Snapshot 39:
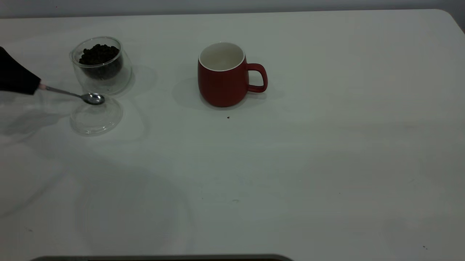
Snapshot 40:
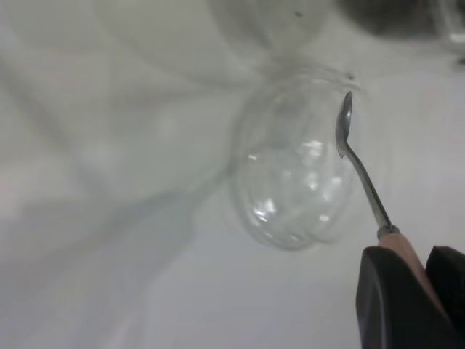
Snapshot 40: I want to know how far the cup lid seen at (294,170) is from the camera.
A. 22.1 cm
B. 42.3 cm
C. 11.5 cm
A.
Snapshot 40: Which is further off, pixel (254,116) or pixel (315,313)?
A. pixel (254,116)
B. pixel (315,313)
B.
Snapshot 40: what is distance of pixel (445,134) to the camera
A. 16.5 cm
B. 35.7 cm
B.
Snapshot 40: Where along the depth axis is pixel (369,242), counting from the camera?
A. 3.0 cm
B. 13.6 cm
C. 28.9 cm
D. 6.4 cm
C.
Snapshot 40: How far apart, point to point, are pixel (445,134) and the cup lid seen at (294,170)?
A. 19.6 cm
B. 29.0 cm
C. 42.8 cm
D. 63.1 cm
A.
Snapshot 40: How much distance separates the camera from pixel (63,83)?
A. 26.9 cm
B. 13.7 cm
B.
